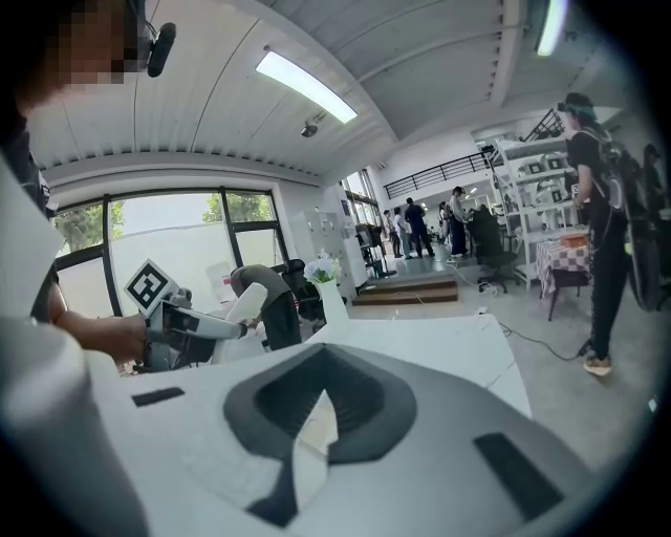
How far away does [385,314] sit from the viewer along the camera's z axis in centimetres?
228.1

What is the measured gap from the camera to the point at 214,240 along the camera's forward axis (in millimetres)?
2015

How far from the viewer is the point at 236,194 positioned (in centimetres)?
231.1

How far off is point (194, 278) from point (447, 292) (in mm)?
3605

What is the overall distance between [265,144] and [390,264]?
3.963m

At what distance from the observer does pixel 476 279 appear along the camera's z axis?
2.133 metres

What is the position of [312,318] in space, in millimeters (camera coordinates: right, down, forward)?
(-219, 618, 1872)

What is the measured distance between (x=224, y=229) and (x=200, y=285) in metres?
0.913

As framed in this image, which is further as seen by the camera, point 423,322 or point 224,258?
point 224,258

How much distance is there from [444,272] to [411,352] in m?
2.797

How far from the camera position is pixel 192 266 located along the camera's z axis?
1.760 metres

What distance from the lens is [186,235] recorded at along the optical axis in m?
1.725

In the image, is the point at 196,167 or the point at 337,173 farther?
the point at 337,173

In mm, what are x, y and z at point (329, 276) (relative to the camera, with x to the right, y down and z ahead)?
(-5, 33, 598)

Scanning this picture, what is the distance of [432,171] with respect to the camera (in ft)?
13.283

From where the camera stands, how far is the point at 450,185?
392.4 centimetres

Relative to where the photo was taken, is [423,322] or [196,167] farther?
[196,167]

